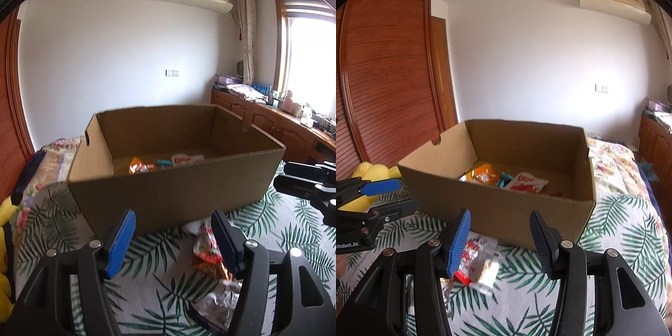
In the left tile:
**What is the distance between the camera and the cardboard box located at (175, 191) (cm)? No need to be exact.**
18 cm

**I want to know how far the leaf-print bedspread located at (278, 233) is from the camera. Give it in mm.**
210 mm

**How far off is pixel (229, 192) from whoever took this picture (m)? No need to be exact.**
0.21 m

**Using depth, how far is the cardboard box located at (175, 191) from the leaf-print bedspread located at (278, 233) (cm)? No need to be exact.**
21 cm

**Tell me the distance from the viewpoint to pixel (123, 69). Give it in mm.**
1513 mm

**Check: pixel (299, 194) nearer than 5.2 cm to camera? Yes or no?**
no

